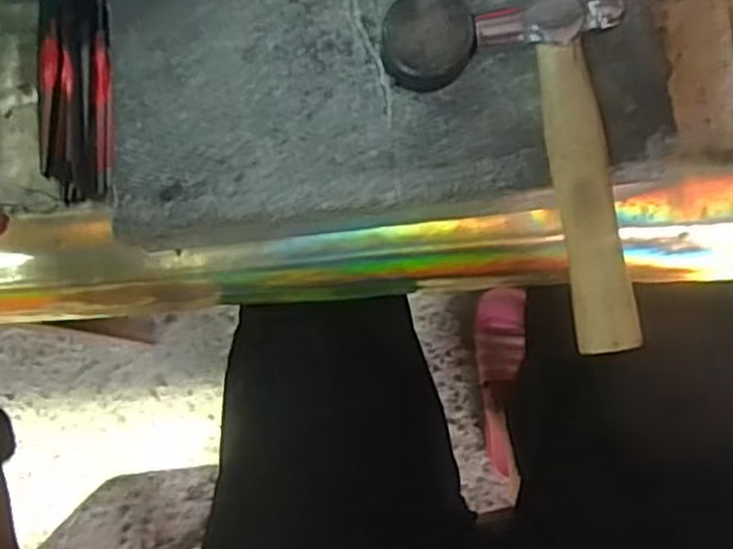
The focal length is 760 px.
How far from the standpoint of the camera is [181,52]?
1.133 ft

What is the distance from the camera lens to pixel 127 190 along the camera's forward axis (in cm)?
33.7

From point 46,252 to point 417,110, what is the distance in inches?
8.36

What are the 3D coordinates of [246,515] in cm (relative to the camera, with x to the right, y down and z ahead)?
(-7.3, 14.4, 43.7)

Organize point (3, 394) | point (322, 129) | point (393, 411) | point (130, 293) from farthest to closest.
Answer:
point (3, 394)
point (393, 411)
point (130, 293)
point (322, 129)

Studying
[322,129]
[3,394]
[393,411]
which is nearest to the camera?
[322,129]

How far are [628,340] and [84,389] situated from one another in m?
0.739

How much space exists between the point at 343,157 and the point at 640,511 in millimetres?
253

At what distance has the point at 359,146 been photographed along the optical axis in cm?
34.0

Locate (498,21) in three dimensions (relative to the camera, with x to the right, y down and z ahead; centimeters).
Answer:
(5.3, -10.5, 33.1)

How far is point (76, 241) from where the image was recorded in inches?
15.51

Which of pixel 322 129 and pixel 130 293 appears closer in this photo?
pixel 322 129

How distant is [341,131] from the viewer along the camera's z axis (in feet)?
1.119

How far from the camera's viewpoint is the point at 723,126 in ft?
1.315

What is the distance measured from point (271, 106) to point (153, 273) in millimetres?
122

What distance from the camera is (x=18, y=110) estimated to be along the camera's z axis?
0.398m

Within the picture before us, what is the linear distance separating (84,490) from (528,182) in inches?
29.07

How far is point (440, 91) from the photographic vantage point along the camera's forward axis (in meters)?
0.343

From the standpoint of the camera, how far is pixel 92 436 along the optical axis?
0.884 metres

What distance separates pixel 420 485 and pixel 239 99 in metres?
0.246

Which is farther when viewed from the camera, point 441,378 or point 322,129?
point 441,378

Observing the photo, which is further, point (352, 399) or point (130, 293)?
point (352, 399)

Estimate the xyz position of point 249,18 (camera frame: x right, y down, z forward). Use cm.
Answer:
(-5.5, -11.5, 34.7)
